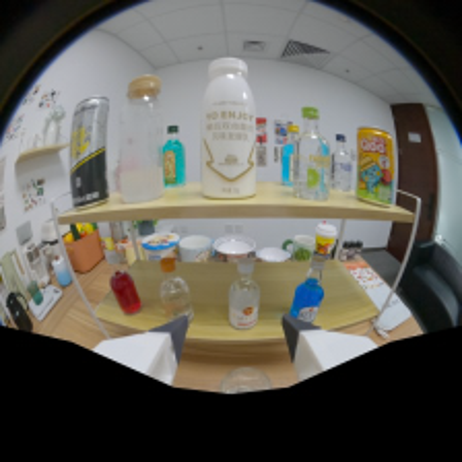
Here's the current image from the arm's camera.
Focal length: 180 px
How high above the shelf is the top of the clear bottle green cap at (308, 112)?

approx. 266 millimetres

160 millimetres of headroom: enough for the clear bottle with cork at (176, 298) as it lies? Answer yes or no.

yes

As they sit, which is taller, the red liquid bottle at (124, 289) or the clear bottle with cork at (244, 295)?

the clear bottle with cork

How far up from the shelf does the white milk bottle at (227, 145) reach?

approx. 287 millimetres

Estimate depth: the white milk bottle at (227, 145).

approx. 135 millimetres

